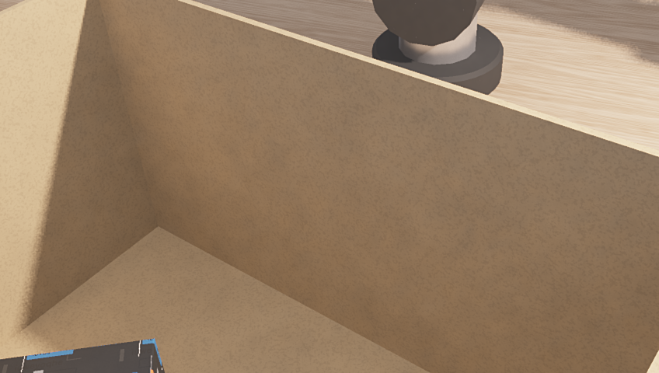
### Measure how much further back pixel <131, 217> is relative to pixel <517, 230>.
Options: 21 cm | 13 cm | 8 cm
21 cm

### Please give distance of pixel <517, 230> from pixel <498, 325>.
Options: 7 cm | 5 cm
7 cm

### Find the distance between pixel <288, 274> and the camera.
Options: 110 cm | 55 cm
55 cm

### Can you tell me which is farther away, pixel <620, 56> or pixel <478, 259>?
Options: pixel <478, 259> | pixel <620, 56>
pixel <620, 56>

